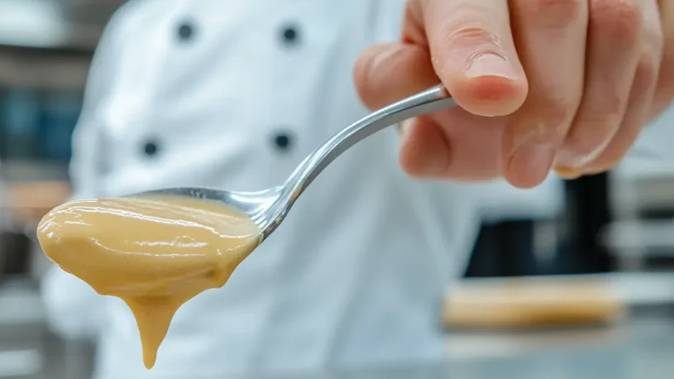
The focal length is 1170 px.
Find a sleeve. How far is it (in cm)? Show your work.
Position in the image: (83, 176)
Opposite edges: (69, 336), (114, 18)
Apparent size = sqrt((114 - 69)^2 + (336 - 18)^2) = 321 px
Real size: about 48.1 cm
Depth = focal length * real size / apparent size = 1170 * 48.1 / 321 = 175.3 cm
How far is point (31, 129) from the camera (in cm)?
309.0
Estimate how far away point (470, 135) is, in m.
1.079
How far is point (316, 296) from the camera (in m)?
1.510
